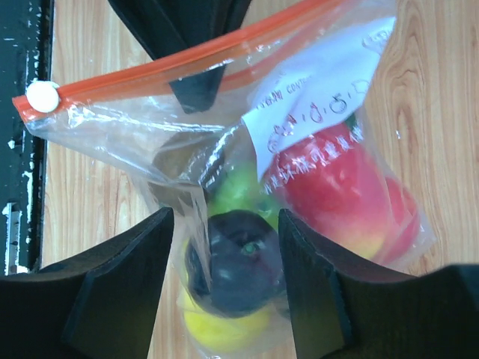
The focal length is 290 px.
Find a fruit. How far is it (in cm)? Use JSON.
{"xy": [243, 258], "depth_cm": 15.9}
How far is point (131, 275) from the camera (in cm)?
9.1
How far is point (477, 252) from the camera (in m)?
0.297
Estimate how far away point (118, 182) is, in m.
0.280
